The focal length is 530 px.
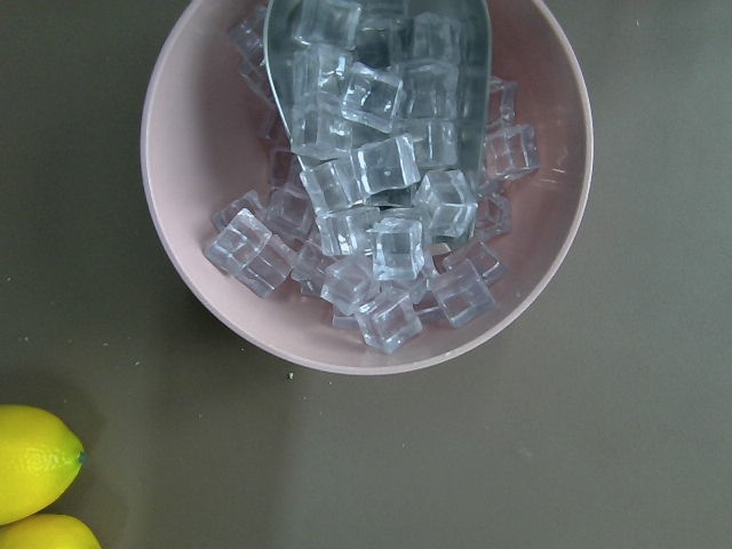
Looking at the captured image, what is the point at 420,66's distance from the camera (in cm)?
24.2

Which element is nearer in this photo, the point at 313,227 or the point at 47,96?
the point at 313,227

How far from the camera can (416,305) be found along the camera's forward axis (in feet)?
0.87

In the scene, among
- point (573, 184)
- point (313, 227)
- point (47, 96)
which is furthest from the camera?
point (47, 96)

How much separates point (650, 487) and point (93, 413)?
1.191ft

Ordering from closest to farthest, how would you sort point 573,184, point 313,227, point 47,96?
1. point 573,184
2. point 313,227
3. point 47,96

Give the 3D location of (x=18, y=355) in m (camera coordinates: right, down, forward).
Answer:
(-0.225, 0.053, 0.341)

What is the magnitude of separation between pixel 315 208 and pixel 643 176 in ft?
0.70

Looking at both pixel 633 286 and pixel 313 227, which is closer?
pixel 313 227

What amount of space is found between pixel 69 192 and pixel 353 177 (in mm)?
204

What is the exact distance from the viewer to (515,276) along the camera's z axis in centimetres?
26.1

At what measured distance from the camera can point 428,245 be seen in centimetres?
25.8

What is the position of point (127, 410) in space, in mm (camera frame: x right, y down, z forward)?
(-155, 89, 342)

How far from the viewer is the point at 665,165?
0.33m

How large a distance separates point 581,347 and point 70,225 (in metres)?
0.33

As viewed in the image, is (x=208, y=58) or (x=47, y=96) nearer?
(x=208, y=58)

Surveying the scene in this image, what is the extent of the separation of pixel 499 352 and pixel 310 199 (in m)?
0.16

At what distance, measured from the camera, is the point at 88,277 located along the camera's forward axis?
338mm

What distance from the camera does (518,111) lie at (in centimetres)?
27.9

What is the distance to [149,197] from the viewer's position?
0.24 meters

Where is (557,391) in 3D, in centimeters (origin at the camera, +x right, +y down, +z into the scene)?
(12.1, 7.6, 33.8)

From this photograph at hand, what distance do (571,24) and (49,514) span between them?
458mm

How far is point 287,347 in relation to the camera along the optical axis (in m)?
0.25
